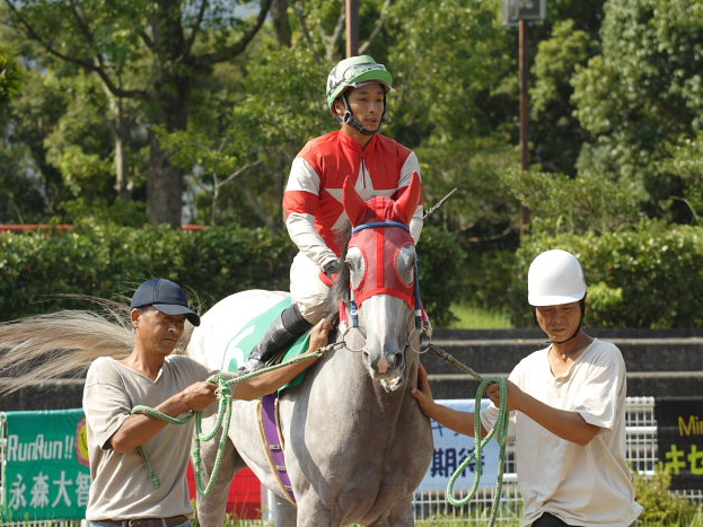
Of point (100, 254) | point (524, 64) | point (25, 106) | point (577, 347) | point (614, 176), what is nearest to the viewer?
point (577, 347)

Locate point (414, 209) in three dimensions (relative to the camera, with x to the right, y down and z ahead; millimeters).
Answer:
(241, -206, 7878)

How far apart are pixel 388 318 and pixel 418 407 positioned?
117 centimetres

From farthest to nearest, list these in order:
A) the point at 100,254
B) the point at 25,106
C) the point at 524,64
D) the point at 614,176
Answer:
the point at 25,106, the point at 614,176, the point at 524,64, the point at 100,254

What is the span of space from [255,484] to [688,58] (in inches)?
992

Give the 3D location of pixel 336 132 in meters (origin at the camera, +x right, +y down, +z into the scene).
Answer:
(-0.07, -0.60, 9.41)

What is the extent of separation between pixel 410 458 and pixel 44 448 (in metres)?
6.47

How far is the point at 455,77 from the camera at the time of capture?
3628 centimetres

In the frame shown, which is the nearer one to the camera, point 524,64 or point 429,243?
point 429,243

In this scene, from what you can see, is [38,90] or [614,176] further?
[38,90]

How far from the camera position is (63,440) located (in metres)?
14.3

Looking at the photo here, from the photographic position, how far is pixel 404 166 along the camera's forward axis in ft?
30.5

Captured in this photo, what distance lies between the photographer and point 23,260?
2432cm

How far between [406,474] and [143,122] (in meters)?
44.9

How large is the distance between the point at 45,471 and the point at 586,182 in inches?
800

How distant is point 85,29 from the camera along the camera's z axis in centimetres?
3642

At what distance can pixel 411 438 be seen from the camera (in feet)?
27.0

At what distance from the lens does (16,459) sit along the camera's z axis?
46.4 ft

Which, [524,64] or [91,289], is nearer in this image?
[91,289]

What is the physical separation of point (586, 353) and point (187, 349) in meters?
4.56

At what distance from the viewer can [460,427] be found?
27.1 feet

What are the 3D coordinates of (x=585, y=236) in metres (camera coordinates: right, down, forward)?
(3.36, -0.39, 29.73)

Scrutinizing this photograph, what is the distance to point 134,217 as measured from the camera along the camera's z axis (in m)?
37.5
